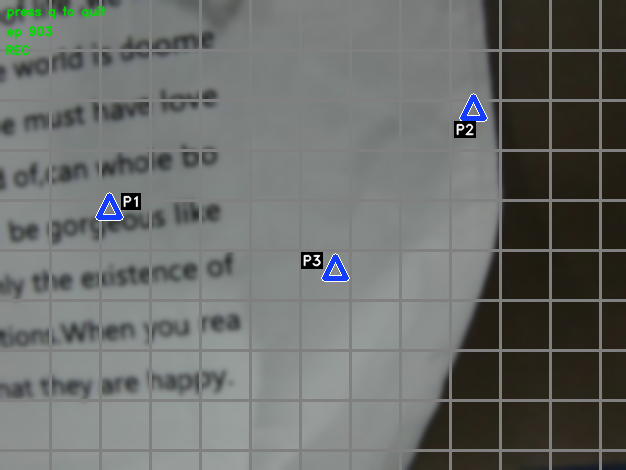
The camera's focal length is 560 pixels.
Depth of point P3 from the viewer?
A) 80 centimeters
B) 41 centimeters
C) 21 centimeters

C) 21 centimeters

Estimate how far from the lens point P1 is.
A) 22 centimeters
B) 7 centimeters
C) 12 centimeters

A) 22 centimeters

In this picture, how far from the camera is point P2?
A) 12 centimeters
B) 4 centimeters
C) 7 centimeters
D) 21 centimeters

D) 21 centimeters

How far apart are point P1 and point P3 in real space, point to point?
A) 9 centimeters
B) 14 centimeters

A) 9 centimeters

